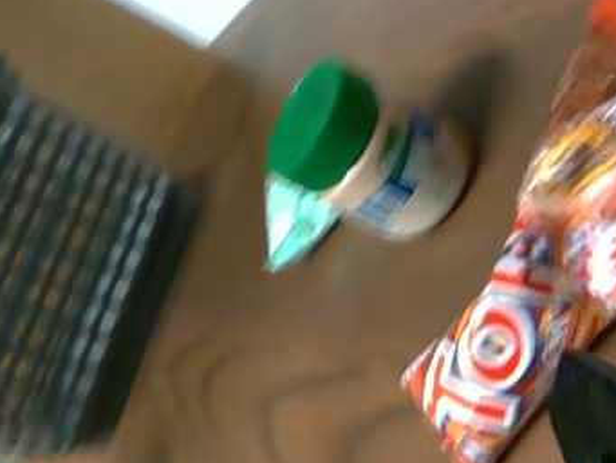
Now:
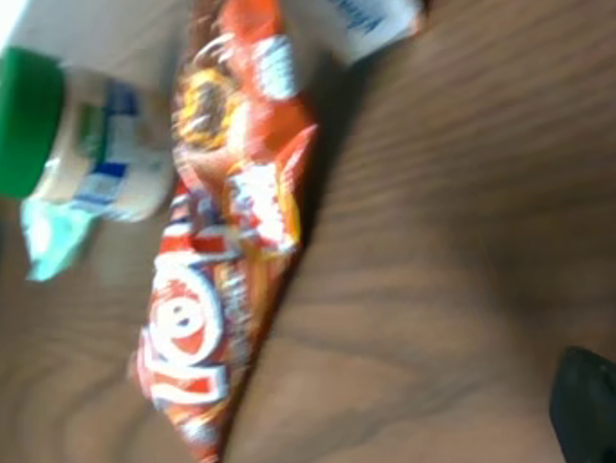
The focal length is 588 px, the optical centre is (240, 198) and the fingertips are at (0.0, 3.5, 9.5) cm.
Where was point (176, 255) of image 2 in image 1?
[504, 288]
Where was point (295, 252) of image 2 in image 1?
out of view
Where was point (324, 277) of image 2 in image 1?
out of view
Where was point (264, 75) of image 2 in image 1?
out of view
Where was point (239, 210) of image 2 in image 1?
[573, 258]
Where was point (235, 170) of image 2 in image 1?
[579, 221]
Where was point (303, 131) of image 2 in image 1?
out of view
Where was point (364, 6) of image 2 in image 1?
out of view
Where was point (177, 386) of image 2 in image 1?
[468, 407]
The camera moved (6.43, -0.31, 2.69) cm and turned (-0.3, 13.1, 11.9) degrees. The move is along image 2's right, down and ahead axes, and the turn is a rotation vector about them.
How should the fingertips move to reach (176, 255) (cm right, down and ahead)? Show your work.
Match in image 1: (504, 288)
Lens distortion: small
Corrected for the turn = (504, 288) rotated by (0.3, -13.1, -11.9) degrees = (367, 239)
Disparity in x = 367 - 176 = 191 px
Pixels from centre = 367 - 240 = 127 px
Depth = (focal length · move right - pixels from centre · move ahead) / disparity = (588 · 6.43 - 127 · 2.69) / 191 = (3780.84 - 341.63) / 191 = 3439.21 / 191 = 18.0 cm
Right of the camera = (x - centre x) · depth / focal length = (176 - 240) · 18.0 / 588 = -2.0 cm
Down from the camera = (y - centre y) · depth / focal length = (255 - 198) · 18.0 / 588 = 1.7 cm
Offset = (right, down, depth) - fingertips = (-2.0, 1.7, 18.0) - (0.0, 3.5, 9.5) = (-2.0, -1.8, 8.5) cm
Between the fingers? no
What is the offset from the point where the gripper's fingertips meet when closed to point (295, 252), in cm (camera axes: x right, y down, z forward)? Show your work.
Match in image 1: out of view, so can't triangulate
Estimated depth ≈ 18.6 cm
Right of the camera = (x - centre x) · depth / focal length = (295 - 240) · 18.6 / 588 = 1.7 cm
Down from the camera = (y - centre y) · depth / focal length = (252 - 198) · 18.6 / 588 = 1.7 cm
Offset = (right, down, depth) - fingertips = (1.7, 1.7, 18.6) - (0.0, 3.5, 9.5) = (1.7, -1.8, 9.1) cm
Between the fingers? no
